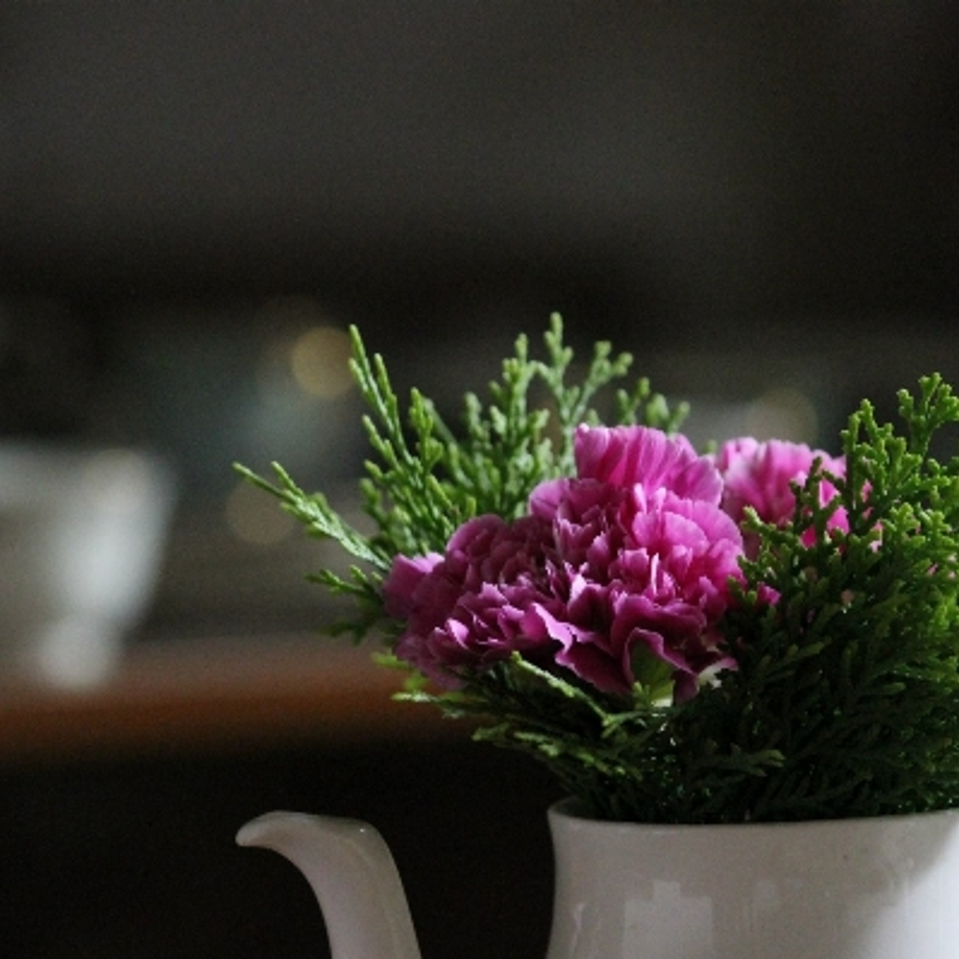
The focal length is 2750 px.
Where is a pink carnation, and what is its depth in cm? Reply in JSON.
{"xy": [582, 570], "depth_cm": 52.3}
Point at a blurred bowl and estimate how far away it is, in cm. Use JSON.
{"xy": [27, 549], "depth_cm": 105.5}
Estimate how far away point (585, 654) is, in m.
0.518
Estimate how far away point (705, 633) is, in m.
0.524
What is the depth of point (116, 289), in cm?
123.8
